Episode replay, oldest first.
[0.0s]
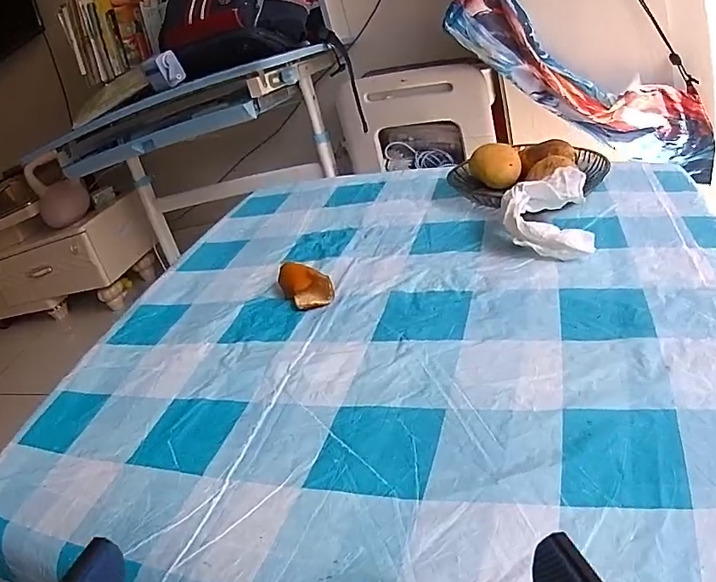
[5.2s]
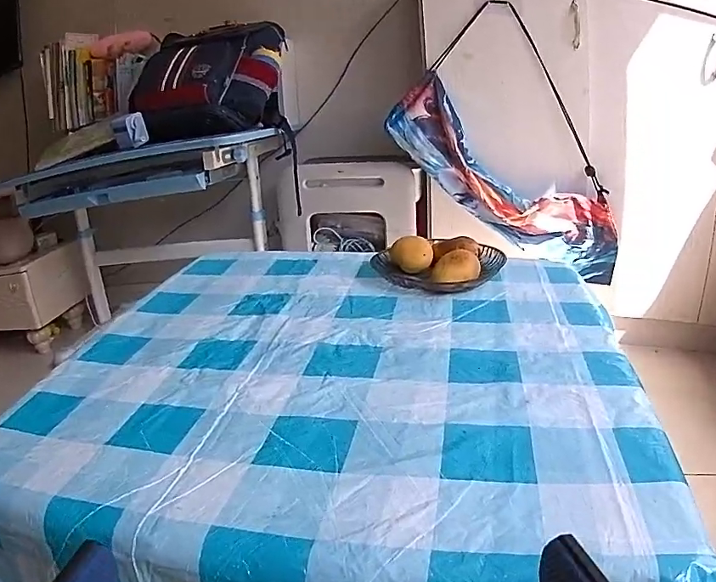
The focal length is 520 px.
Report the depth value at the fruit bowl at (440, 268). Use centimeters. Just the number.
54.6

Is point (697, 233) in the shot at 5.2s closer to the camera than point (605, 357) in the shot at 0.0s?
No

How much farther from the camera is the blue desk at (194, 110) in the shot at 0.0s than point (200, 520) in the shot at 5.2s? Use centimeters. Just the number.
80.2

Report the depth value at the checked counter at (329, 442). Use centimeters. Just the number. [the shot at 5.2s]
30.9

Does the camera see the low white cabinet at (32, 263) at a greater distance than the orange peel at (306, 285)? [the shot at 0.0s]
Yes

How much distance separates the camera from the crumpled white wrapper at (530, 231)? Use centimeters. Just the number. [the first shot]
34.3

